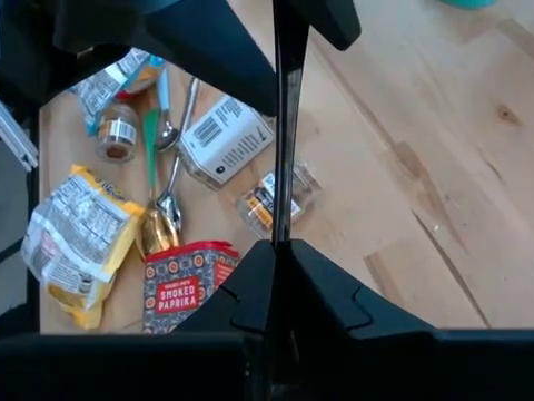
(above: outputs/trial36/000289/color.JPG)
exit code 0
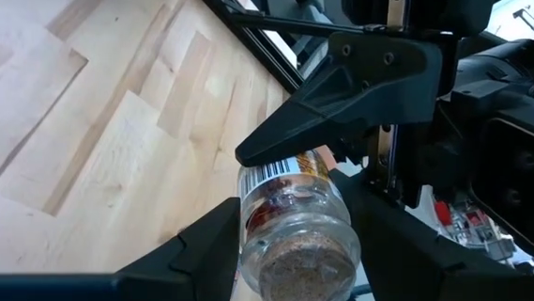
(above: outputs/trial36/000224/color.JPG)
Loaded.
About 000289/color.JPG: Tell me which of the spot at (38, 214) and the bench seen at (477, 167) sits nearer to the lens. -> The bench seen at (477, 167).
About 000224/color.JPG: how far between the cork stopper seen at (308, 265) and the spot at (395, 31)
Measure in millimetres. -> 101 mm.
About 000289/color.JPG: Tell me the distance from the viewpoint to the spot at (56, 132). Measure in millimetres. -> 481 mm.
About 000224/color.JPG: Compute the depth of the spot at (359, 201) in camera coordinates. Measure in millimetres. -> 101 mm.
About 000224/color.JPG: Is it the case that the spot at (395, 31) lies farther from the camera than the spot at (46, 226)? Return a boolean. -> False
